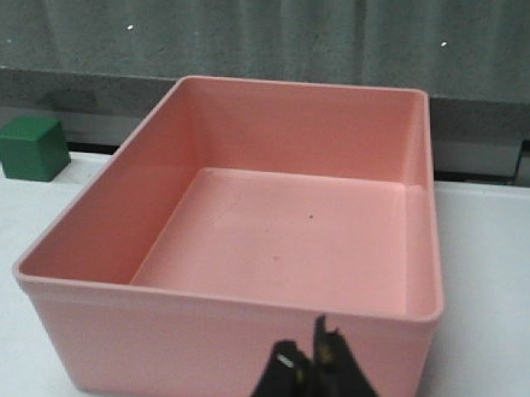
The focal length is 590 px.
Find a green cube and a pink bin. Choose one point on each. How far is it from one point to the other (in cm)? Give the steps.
Green cube: pixel (31, 146), depth ≈ 58.8 cm
Pink bin: pixel (261, 206), depth ≈ 57.0 cm
Difference across the image ≈ 23.5 cm
Depth difference = 58.8 − 57.0 = 1.8 cm
Distance = √(difference across the image² + depth difference²) = √(23.5² + 1.8²) = 23.6 cm
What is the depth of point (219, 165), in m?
0.626
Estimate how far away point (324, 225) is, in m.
0.544
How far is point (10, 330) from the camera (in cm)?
43.8
